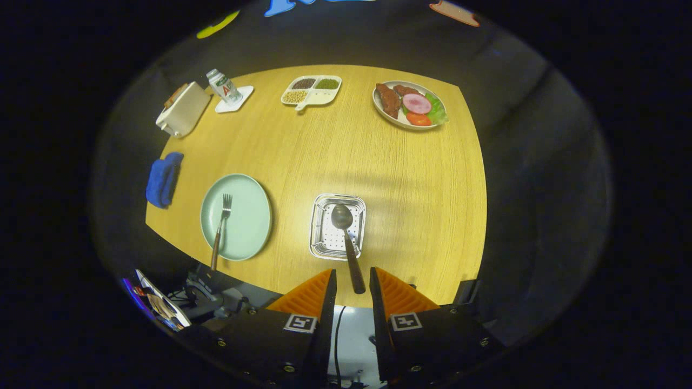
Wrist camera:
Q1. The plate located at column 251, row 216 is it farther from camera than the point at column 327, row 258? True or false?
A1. True.

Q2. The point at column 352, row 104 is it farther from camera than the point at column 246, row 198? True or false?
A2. True.

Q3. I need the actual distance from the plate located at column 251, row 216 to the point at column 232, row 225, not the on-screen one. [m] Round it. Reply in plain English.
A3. Estimated: 0.06 m.

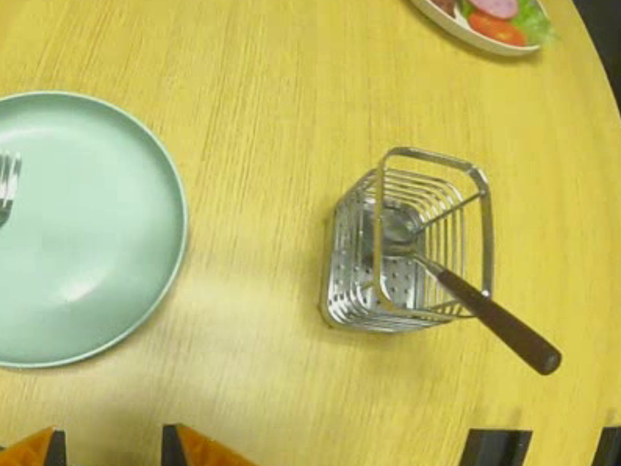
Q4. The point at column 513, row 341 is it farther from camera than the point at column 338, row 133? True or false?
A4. False.

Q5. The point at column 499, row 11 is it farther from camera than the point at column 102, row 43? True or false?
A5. True.

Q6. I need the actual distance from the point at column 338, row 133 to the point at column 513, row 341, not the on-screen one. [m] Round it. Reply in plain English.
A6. Estimated: 0.24 m.

